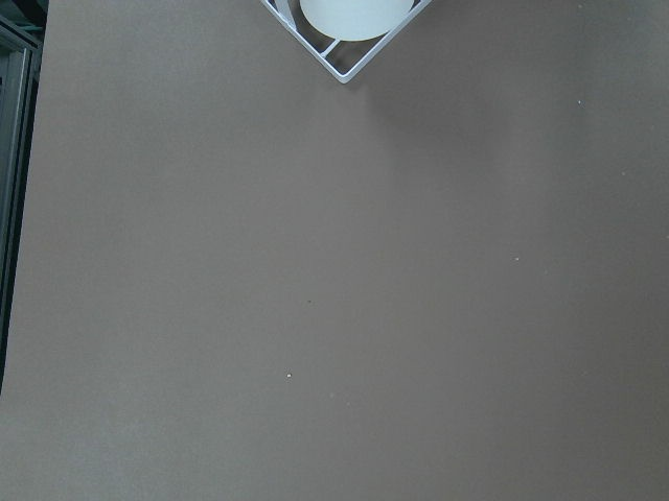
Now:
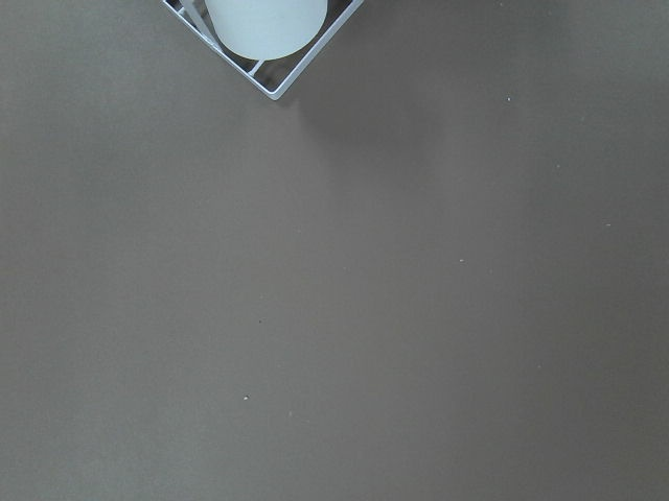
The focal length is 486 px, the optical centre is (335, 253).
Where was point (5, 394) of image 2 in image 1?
[53, 349]
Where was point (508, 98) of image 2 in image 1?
[578, 101]
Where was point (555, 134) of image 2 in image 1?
[623, 141]
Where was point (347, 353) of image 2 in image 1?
[393, 341]
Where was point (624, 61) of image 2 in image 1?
out of view
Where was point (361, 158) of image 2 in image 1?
[424, 148]
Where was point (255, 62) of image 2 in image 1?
[331, 41]
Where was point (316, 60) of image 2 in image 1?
[388, 46]
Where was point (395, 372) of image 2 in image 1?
[439, 364]
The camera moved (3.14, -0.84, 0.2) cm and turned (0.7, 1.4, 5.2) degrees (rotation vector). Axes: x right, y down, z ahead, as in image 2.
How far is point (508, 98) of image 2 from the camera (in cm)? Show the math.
Match in image 1: (578, 101)
Lens distortion: small
With the camera's turn undone = (578, 101) rotated by (-0.7, -1.4, -5.2) degrees = (548, 89)
Parallax in x = 548 - 508 = 40 px
Pixels from centre = 548 - 335 = 213 px
Depth = (focal length · move right - pixels from centre · move ahead) / parallax = (486 · 3.14 - 213 · 0.2) / 40 = (1526.04 - 42.6) / 40 = 1483.44 / 40 = 37.1 cm
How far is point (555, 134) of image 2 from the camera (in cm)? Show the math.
Match in image 1: (623, 141)
Lens distortion: small
With the camera's turn undone = (623, 141) rotated by (-0.7, -1.4, -5.2) degrees = (596, 124)
Parallax in x = 596 - 555 = 41 px
Pixels from centre = 596 - 335 = 261 px
Depth = (focal length · move right - pixels from centre · move ahead) / parallax = (486 · 3.14 - 261 · 0.2) / 41 = (1526.04 - 52.2) / 41 = 1473.84 / 41 = 35.9 cm
